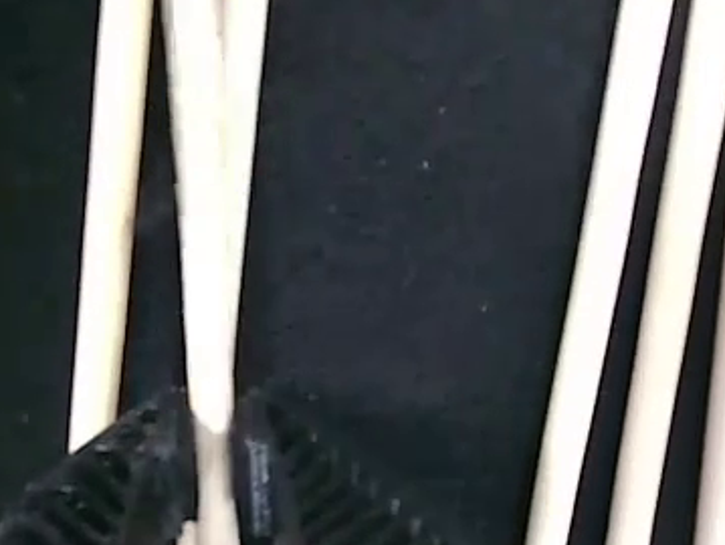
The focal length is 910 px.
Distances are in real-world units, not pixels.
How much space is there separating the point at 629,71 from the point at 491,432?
5.0cm

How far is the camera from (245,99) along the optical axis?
0.364 feet

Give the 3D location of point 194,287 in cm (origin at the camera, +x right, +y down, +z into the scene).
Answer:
(-2.1, 0.2, 11.5)

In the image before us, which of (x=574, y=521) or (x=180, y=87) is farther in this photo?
(x=574, y=521)

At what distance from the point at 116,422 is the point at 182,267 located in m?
0.022

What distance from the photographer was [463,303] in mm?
123

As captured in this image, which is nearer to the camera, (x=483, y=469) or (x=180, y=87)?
(x=180, y=87)

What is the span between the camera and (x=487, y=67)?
4.53 inches

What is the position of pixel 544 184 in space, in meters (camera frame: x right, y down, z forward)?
(0.023, -0.011, 0.120)

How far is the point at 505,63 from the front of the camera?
0.115 metres

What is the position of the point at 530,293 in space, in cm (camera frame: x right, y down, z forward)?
(2.2, 0.3, 12.3)

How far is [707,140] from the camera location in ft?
0.392

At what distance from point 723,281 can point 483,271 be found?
0.032m

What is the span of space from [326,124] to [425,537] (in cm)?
5.1

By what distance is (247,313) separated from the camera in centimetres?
11.9

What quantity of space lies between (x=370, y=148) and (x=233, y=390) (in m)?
0.037

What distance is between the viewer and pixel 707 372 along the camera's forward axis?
13.0 cm

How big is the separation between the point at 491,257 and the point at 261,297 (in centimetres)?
3.0

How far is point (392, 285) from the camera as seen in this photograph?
12.1cm

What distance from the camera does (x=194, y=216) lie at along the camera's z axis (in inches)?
4.41
